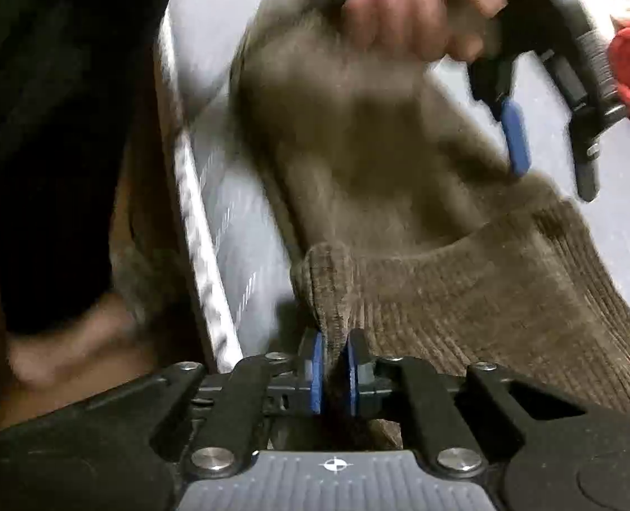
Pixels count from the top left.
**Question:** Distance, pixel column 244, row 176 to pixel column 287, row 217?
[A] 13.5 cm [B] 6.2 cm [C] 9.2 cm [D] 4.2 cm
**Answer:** D

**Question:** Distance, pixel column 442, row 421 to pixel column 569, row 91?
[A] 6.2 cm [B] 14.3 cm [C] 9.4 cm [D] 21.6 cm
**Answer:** D

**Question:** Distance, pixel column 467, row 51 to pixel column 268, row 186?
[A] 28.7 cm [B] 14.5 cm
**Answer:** B

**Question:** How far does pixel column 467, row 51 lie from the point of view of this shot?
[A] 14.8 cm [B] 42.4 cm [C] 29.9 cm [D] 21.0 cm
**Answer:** D

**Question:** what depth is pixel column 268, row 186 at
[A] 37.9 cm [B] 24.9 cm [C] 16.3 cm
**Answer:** B

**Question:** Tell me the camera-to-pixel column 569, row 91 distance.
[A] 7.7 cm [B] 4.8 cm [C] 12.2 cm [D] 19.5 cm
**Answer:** D

